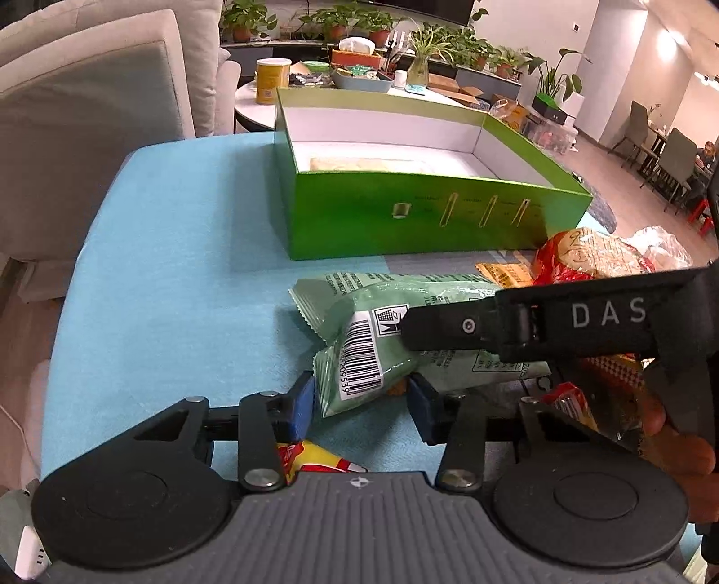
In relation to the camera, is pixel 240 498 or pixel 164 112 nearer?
pixel 240 498

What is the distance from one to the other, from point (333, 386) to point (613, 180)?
3610 mm

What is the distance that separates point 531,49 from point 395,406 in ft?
10.924

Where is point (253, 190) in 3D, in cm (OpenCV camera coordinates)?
(-9.4, -9.9, 28.0)

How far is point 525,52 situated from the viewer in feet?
6.781

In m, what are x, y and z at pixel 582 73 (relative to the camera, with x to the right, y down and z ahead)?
(2.682, -2.725, 2.655)

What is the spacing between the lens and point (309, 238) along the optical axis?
0.217 m

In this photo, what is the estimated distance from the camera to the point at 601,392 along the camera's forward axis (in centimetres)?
18.7

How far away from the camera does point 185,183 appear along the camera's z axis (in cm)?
27.5

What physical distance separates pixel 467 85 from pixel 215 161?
2.583 metres

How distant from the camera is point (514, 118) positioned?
2.203m

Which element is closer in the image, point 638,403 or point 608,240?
point 638,403

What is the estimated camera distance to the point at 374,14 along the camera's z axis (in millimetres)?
1655

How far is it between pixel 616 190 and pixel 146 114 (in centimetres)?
333.1

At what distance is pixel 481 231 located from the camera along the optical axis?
25.4cm

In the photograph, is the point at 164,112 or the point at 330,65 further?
the point at 330,65

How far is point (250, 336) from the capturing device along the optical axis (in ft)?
0.608

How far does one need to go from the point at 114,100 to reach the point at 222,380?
1.133 feet

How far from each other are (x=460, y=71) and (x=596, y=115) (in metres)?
2.428

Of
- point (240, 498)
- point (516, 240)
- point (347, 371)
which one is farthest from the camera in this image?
point (516, 240)

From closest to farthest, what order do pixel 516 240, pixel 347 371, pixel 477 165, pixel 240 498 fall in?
pixel 240 498 < pixel 347 371 < pixel 516 240 < pixel 477 165

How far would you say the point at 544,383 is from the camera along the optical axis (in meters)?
0.187

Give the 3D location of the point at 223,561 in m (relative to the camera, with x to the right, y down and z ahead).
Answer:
(-0.021, 0.040, 0.037)
